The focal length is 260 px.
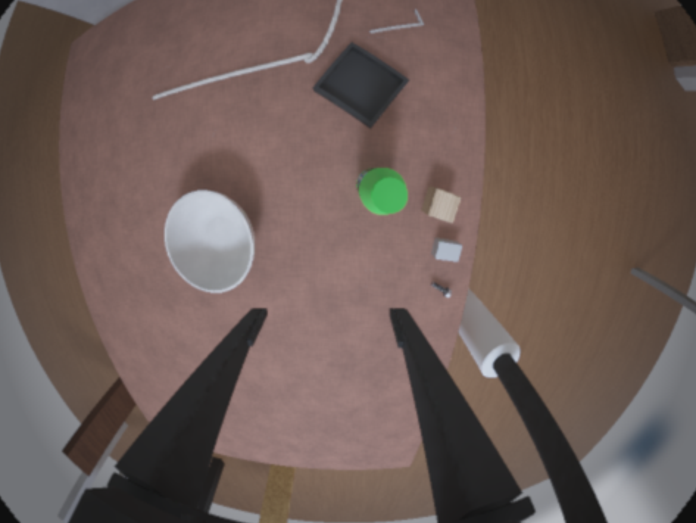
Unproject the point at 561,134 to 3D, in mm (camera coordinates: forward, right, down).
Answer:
(840, 1013, -593)

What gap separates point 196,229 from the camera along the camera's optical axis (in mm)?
347

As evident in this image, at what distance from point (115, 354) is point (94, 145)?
517 millimetres

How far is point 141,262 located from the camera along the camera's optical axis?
37.6cm

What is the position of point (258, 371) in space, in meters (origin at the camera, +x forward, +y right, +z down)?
(0.453, -0.173, 0.214)

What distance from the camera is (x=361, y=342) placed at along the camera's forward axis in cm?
42.5

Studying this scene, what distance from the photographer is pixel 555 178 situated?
0.918m

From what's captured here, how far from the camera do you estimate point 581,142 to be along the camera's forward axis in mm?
840

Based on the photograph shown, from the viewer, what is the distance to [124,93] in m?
0.267

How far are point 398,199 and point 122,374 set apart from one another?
2.702 ft

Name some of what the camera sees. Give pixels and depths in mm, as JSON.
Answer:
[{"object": "block", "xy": [446, 249], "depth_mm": 345}, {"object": "bowl", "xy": [209, 240], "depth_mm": 359}, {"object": "hex key", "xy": [402, 25], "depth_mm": 251}, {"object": "cube", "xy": [440, 204], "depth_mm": 310}, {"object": "bolt", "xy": [442, 289], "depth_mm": 379}, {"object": "bottle", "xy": [383, 190], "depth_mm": 207}]

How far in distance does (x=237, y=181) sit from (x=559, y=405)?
276.9 cm

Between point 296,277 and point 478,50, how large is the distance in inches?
17.55

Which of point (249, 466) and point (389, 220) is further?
point (249, 466)

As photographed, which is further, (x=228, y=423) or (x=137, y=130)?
(x=228, y=423)

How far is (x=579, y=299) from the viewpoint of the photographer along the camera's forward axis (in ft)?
3.768

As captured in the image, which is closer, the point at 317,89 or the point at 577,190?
the point at 317,89

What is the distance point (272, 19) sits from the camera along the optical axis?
0.813 ft
